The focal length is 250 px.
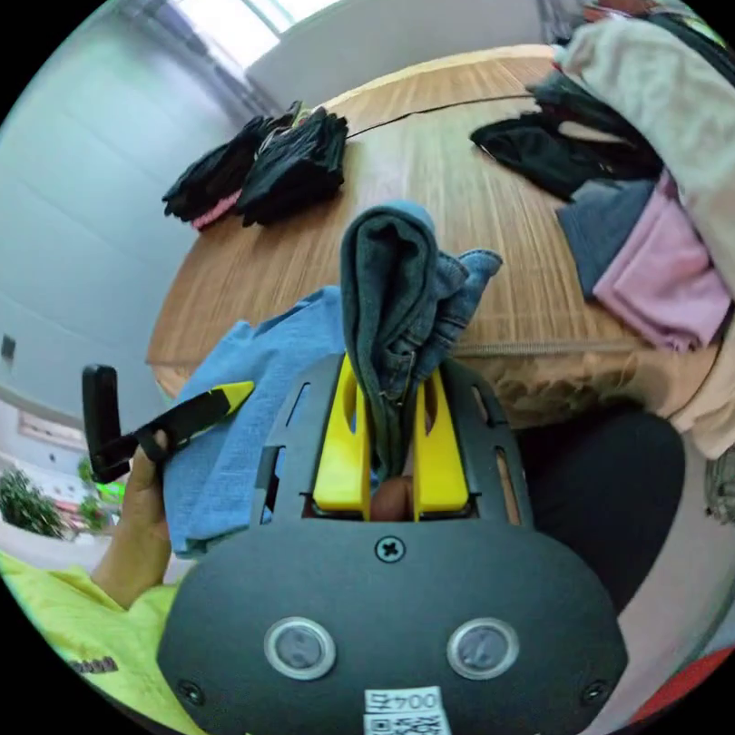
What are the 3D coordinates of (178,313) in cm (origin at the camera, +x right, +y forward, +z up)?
(-77.9, 87.7, 21.2)

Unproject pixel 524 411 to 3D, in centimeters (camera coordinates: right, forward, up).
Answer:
(21.8, 30.7, -6.3)

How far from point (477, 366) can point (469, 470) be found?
0.254m

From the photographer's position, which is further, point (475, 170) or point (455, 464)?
point (475, 170)

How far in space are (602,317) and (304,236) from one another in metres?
0.619

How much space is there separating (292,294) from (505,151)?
1.731 feet

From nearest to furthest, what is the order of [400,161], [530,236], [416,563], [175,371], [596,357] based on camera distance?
1. [416,563]
2. [596,357]
3. [530,236]
4. [400,161]
5. [175,371]

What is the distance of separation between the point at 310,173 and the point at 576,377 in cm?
69.5

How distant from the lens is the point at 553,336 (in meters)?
0.252

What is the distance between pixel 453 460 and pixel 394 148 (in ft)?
2.511

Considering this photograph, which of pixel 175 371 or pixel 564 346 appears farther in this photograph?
pixel 175 371

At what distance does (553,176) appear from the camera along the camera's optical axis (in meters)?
0.275

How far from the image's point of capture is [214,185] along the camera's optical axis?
796mm

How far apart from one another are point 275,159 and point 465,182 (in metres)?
0.592

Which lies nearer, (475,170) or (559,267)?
(559,267)

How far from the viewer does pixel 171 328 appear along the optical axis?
2.852 feet

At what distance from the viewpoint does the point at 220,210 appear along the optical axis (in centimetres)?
94.2

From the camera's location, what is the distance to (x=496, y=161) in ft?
1.191

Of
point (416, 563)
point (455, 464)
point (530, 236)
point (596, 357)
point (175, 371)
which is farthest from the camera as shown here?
point (175, 371)

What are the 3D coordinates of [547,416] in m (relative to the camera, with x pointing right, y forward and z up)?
(0.260, 0.306, -0.073)

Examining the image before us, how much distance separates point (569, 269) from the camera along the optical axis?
0.840 feet

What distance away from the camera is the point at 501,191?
34.1 cm

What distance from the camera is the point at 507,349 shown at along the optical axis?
27.5 cm
